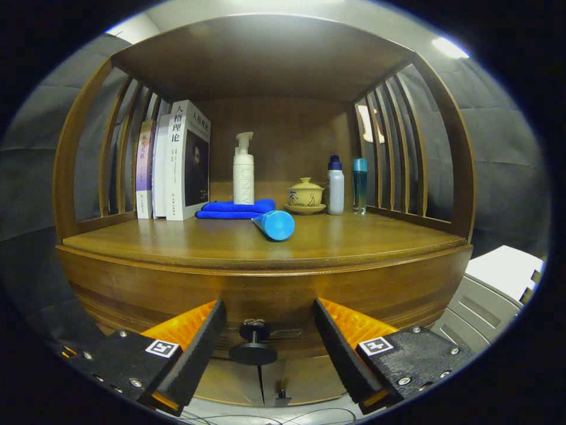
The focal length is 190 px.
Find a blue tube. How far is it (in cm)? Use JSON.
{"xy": [276, 225], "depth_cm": 19.7}
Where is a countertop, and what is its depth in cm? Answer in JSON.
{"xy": [214, 242], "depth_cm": 19.6}
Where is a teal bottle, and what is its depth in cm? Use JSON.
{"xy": [359, 185], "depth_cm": 39.8}
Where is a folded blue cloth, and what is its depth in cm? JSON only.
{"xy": [236, 209], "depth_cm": 34.2}
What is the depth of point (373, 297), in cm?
14.4
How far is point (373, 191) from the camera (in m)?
0.42
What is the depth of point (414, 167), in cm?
25.7
